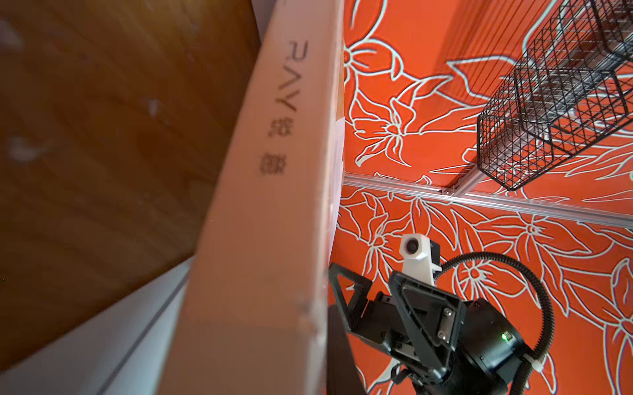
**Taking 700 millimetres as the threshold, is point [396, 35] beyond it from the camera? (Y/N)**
N.

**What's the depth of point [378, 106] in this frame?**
Around 519 millimetres.

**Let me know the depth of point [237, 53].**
Around 94 millimetres.

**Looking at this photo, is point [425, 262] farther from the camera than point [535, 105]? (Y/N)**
N.

